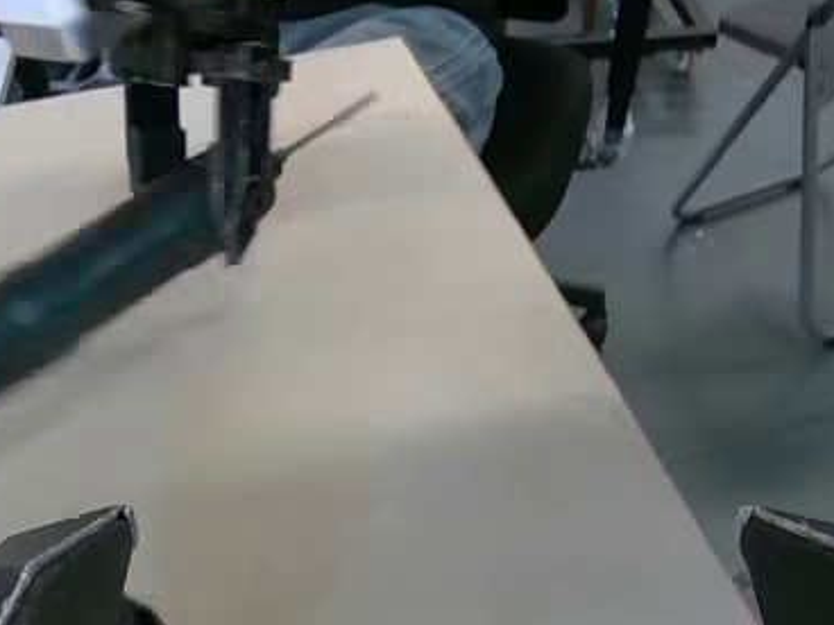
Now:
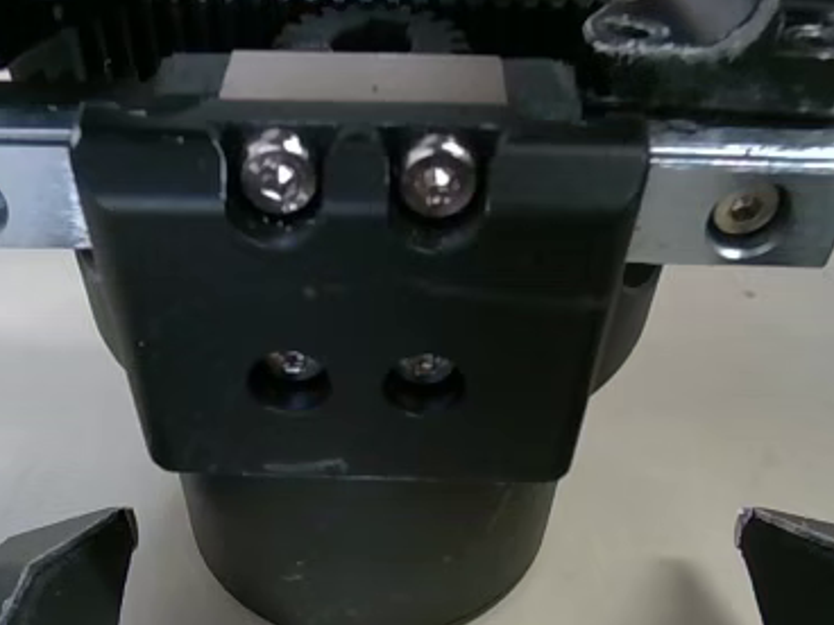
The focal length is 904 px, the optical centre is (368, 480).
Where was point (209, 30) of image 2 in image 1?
out of view
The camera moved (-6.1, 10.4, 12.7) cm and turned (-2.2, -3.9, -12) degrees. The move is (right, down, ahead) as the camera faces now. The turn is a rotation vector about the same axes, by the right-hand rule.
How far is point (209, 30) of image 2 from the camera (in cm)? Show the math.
Same point in image 1: out of view, so can't triangulate
Depth ~ 8.7 cm
